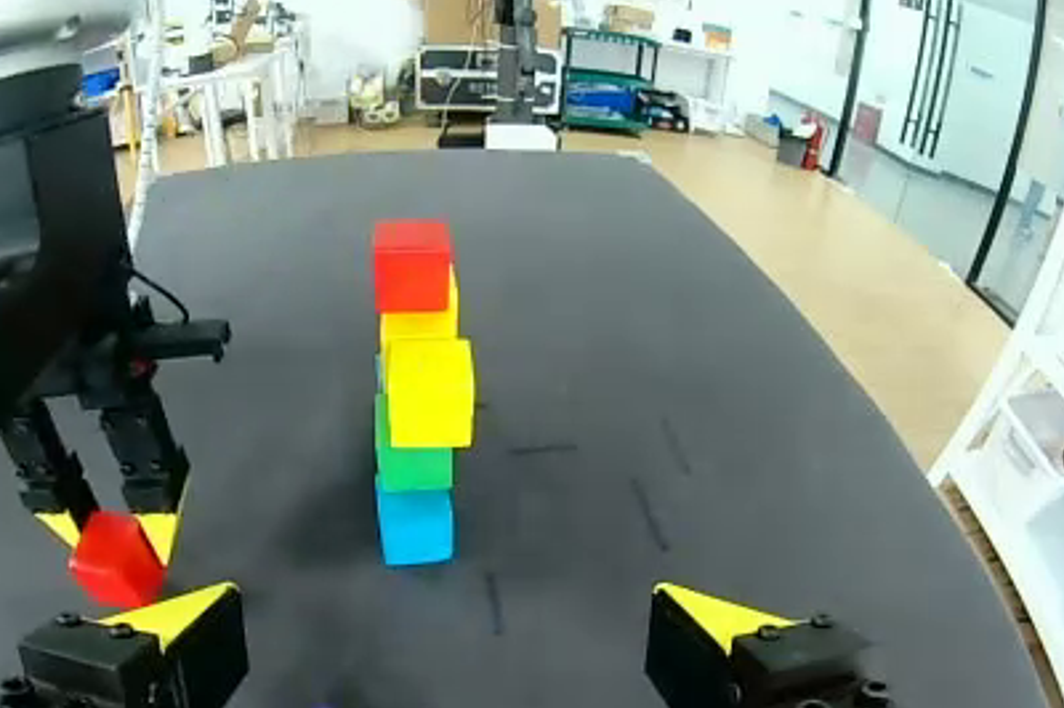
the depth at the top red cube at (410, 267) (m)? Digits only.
0.217

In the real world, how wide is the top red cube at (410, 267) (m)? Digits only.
0.031

